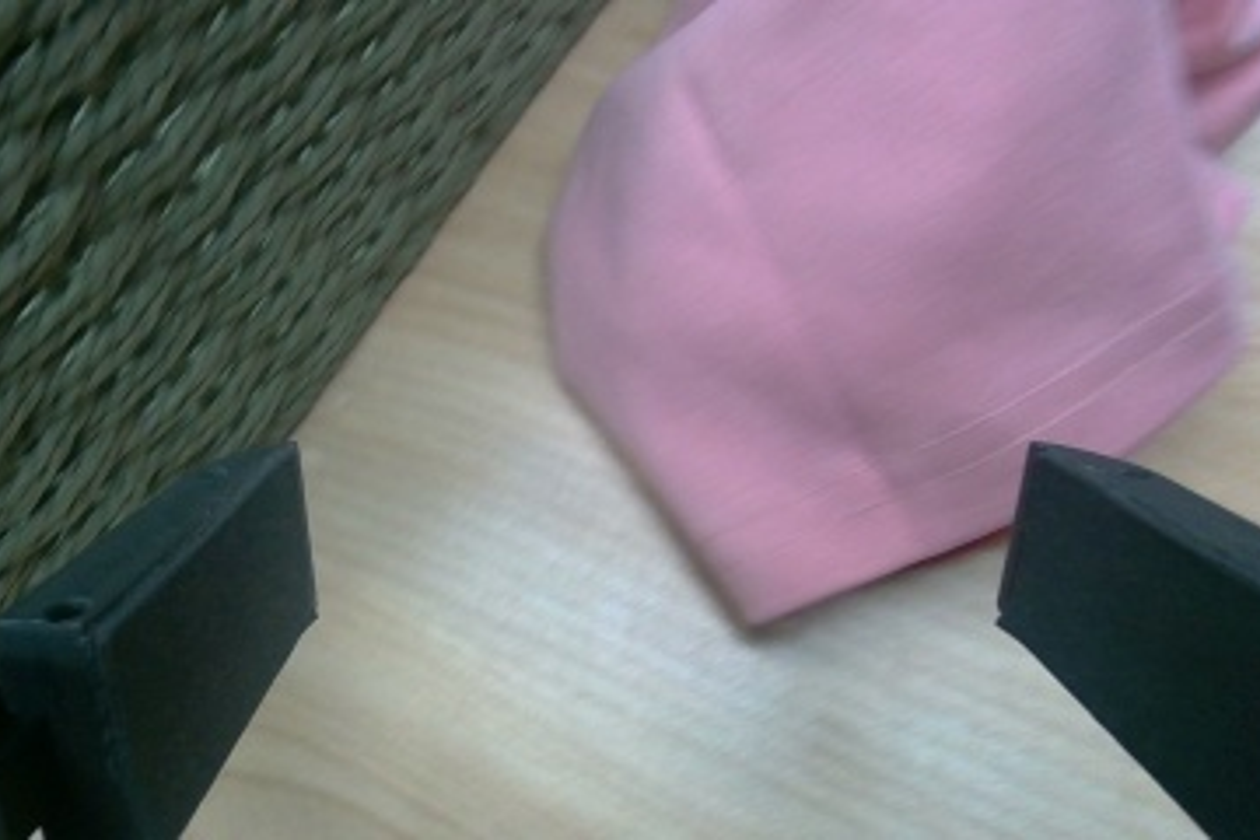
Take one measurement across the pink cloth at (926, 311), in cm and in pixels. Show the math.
Real size ≈ 12.6 cm
Edges: (554, 311), (1237, 311)
Size in pixels = 1237 - 554 = 683 px
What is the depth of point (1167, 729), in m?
0.068
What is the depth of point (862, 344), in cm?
12.9
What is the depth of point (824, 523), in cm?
13.4
